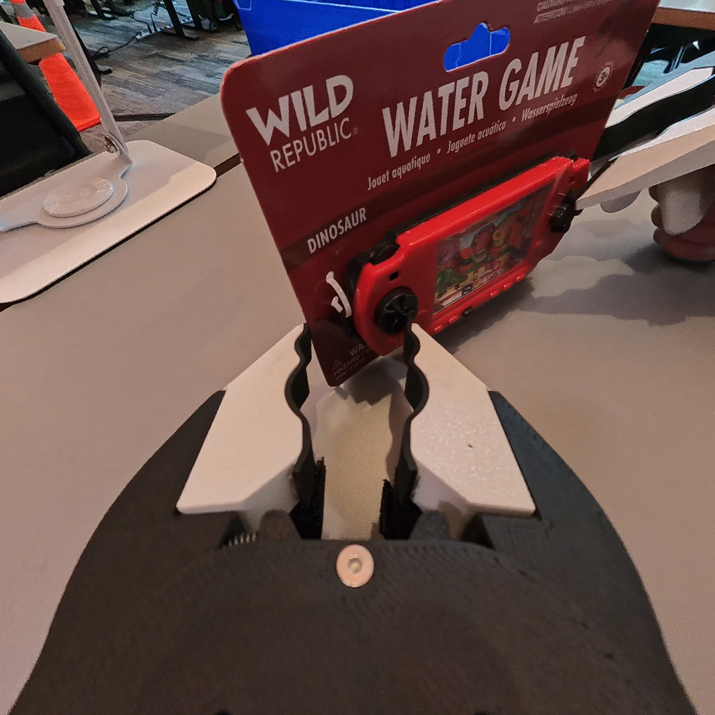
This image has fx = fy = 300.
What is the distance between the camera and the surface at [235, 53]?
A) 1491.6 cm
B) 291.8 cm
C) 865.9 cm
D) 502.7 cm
B
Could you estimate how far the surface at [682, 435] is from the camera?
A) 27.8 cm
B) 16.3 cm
B
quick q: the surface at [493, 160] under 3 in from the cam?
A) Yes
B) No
B
